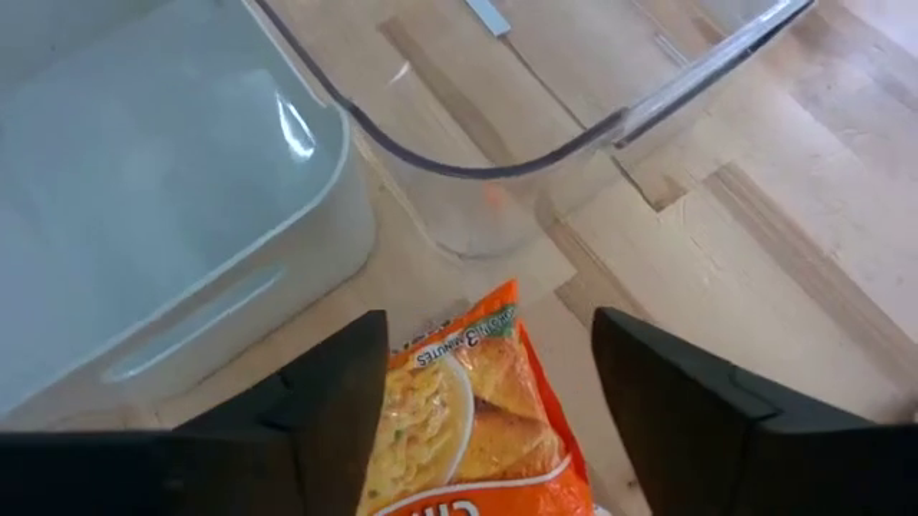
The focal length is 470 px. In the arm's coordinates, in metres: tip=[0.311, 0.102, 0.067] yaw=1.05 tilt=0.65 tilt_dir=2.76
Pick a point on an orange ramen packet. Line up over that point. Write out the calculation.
Orange ramen packet: at (466, 429)
Spot straight below the gripper: (503, 354)
Offset right in the picture: about -0.012 m
Offset up in the picture: about -0.023 m
Picture right, in the arm's axes = (cos(yaw), sin(yaw)) = (cos(1.05), sin(1.05)) = (0.498, 0.867)
Picture up, in the arm's axes = (-sin(yaw), cos(yaw)) = (-0.867, 0.498)
Move = offset right * picture right + offset up * picture up = -0.012 * (0.498, 0.867) + (-0.023) * (-0.867, 0.498) = (0.014, -0.022) m
Target = tip + move = (0.311, 0.102) + (0.014, -0.022) = (0.325, 0.080) m
Length of the move = sqrt(0.014^2 + (-0.022)^2) = 0.026 m
Lined up to begin with (within 0.02 m)? 0.026 >= 0.02, so no
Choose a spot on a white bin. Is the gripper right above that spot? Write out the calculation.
White bin: at (144, 187)
Spot straight below the gripper: (503, 354)
Offset right in the picture: about -0.163 m
Offset up in the picture: about 0.077 m
Picture right, in the arm's axes = (cos(yaw), sin(yaw)) = (cos(1.05), sin(1.05)) = (0.498, 0.867)
Picture up, in the arm's axes = (-sin(yaw), cos(yaw)) = (-0.867, 0.498)
Move = offset right * picture right + offset up * picture up = -0.163 * (0.498, 0.867) + 0.077 * (-0.867, 0.498) = (-0.148, -0.103) m
Target = tip + move = (0.311, 0.102) + (-0.148, -0.103) = (0.163, -0.001) m
Length of the move = sqrt((-0.148)^2 + (-0.103)^2) = 0.180 m
Lined up (within 0.02 m)? 0.180 >= 0.02, so no
